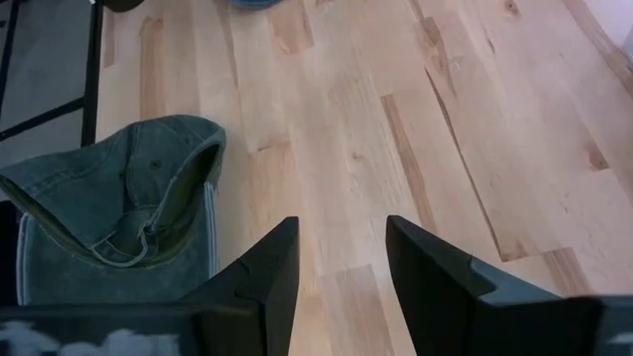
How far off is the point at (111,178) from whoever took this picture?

32.7 cm

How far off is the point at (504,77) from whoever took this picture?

26.3 cm

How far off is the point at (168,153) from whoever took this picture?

30.8 cm

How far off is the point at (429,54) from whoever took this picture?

28.9 cm

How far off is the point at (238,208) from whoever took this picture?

29.8 cm

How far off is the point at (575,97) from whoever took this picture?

24.2 cm

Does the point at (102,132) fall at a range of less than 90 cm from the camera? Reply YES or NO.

YES

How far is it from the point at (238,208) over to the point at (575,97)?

28.2 cm

